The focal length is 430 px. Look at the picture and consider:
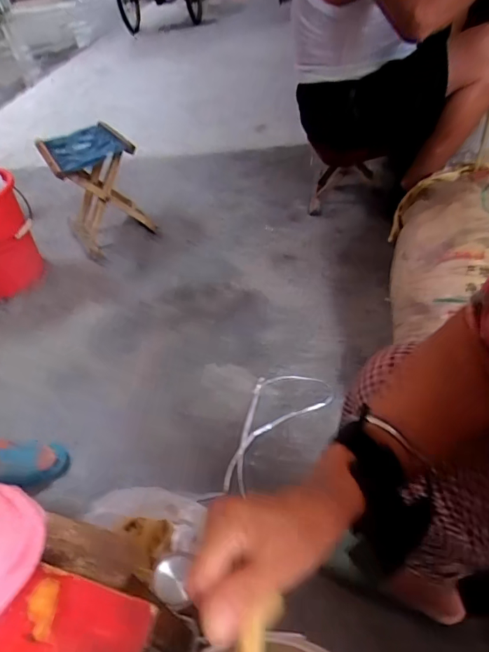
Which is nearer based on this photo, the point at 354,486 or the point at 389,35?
the point at 354,486

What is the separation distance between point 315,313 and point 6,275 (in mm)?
923

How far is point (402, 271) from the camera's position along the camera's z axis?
0.95 metres

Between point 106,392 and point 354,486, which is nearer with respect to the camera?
point 354,486

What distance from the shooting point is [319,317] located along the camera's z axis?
3.636ft

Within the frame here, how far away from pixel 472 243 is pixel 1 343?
1.22 metres

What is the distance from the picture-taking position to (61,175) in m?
1.24

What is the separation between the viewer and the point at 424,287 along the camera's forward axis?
0.86 m

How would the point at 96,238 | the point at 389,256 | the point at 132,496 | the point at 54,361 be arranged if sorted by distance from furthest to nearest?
1. the point at 96,238
2. the point at 389,256
3. the point at 54,361
4. the point at 132,496

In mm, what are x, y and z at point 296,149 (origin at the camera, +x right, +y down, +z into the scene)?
(224, -758, 1866)

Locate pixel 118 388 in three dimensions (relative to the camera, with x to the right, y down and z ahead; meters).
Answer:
(-0.298, 0.146, 1.024)

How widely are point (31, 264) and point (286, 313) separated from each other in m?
0.81

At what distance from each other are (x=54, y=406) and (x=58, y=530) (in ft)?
2.30

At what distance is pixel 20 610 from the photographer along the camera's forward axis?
0.30 meters

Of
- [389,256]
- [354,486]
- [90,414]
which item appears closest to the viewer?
[354,486]

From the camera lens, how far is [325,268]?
125.7cm

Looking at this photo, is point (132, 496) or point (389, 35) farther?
point (389, 35)

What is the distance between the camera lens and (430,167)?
1.23 metres

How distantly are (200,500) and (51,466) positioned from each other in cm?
31.9

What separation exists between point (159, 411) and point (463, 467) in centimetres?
70.4

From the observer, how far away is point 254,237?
1.42 meters

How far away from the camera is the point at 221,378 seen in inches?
39.63

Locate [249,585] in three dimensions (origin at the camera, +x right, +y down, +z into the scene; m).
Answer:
(0.003, 0.144, 0.241)
